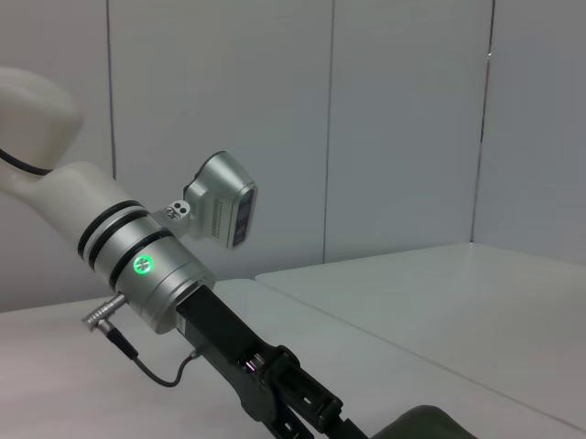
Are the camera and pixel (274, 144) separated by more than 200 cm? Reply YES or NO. NO
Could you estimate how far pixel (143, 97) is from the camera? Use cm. 83.0
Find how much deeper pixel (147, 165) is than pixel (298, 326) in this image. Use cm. 13.6
